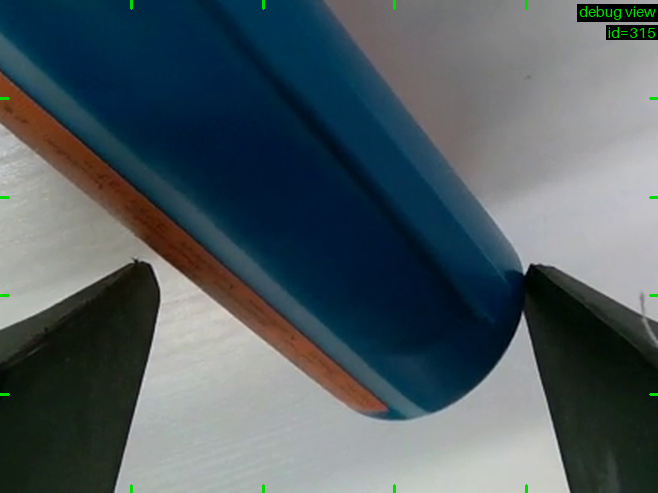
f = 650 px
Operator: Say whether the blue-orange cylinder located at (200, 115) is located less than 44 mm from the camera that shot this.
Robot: No.
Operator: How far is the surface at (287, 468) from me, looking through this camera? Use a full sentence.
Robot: The surface at (287, 468) appears at a camera distance of 218 mm.
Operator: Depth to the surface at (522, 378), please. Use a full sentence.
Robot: Measured from the camera, the surface at (522, 378) is 221 mm away.
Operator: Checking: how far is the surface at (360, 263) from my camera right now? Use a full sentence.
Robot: In camera coordinates, the surface at (360, 263) has a depth of 113 mm.
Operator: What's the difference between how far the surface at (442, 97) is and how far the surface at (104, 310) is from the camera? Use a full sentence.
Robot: Behind the surface at (104, 310), at a greater camera distance, sits the surface at (442, 97), by 40 mm.
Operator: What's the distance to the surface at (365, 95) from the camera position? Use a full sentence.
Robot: Judging by eye, the surface at (365, 95) is 103 mm from the camera.
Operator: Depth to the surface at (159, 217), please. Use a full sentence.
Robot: Along the camera's viewing axis, the surface at (159, 217) is 106 mm out.
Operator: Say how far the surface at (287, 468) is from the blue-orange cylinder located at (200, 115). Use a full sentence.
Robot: The direct distance between the surface at (287, 468) and the blue-orange cylinder located at (200, 115) works out to 154 mm.
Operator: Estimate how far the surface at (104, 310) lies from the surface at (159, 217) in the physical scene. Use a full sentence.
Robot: The surface at (159, 217) and the surface at (104, 310) are 26 mm apart.
